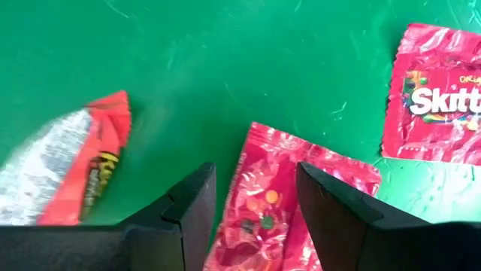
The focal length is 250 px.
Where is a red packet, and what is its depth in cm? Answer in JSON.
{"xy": [431, 126], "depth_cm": 13.7}
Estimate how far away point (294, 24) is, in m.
0.13
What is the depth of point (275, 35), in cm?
12.4
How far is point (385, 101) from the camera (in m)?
0.14
